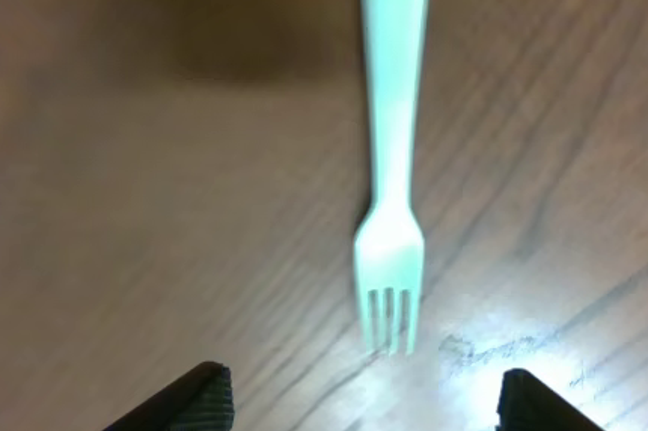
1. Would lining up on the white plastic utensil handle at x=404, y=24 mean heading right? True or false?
True.
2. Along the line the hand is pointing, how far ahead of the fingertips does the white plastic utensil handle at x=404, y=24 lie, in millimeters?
114 mm.
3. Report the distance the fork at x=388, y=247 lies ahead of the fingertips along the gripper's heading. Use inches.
4 in.
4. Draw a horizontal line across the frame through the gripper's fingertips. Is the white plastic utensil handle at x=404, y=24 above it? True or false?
True.
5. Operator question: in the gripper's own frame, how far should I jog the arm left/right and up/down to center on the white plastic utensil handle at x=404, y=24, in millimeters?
14 mm to the right / 64 mm up.
